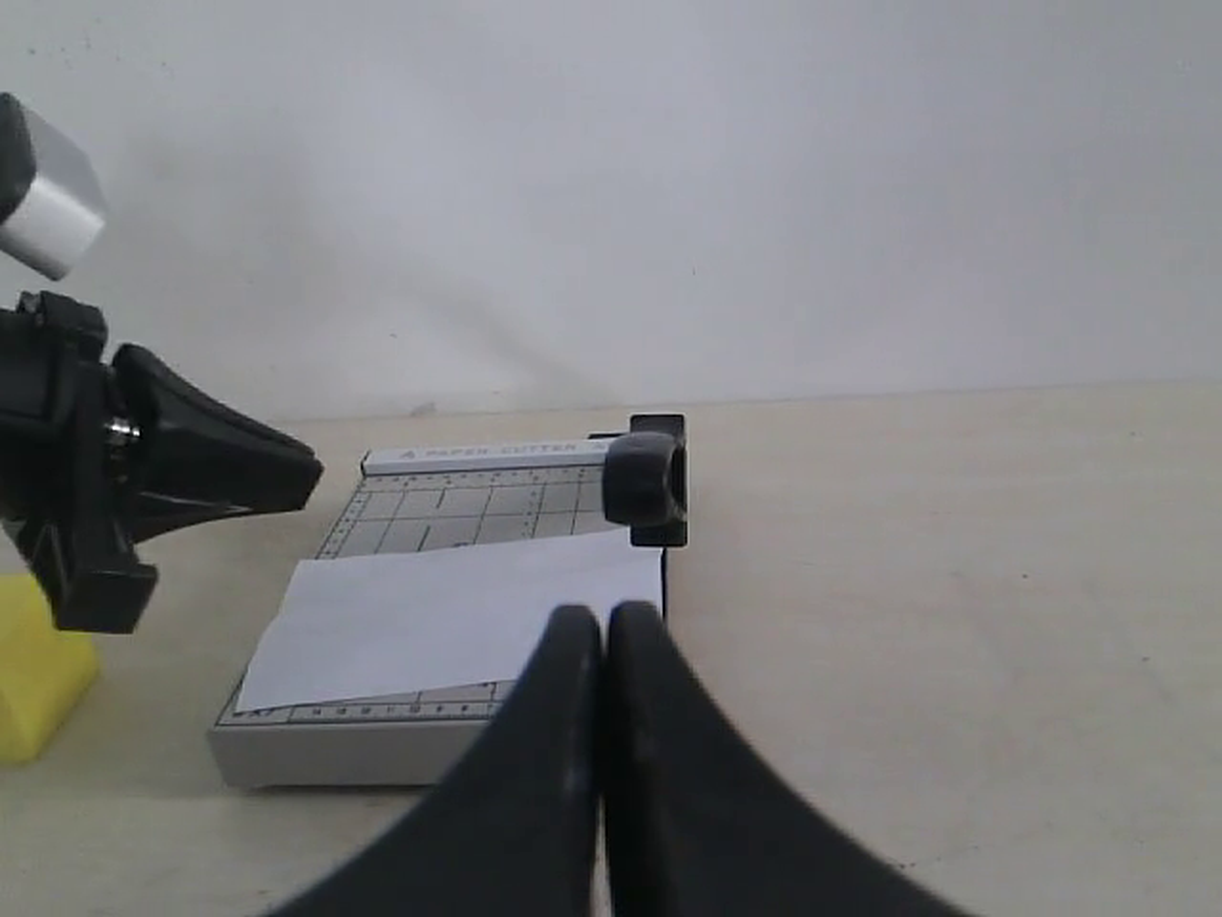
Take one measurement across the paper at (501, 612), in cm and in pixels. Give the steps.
Physical span ~ 18.2 cm
Edge pixels: (263, 638), (661, 595)
Span in pixels = sqrt((661 - 263)**2 + (638 - 595)**2) = 400 px
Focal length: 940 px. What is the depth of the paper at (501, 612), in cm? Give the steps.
Depth = focal length * physical span / span in pixels = 940 * 18.2 / 400 = 42.8 cm
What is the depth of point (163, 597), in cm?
53.6
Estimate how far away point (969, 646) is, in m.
0.43
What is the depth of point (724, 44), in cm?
57.9
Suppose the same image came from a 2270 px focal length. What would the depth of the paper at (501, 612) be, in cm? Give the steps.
Depth = focal length * physical span / span in pixels = 2270 * 18.2 / 400 = 103.3 cm
